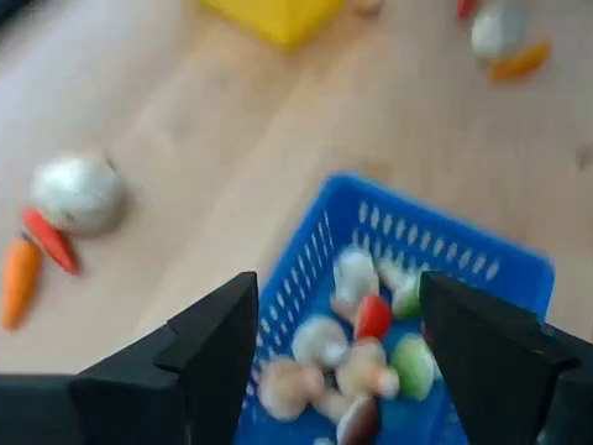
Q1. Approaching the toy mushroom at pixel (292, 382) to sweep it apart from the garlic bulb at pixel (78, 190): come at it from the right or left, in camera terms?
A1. left

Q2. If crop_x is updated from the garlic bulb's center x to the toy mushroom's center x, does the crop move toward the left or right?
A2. right

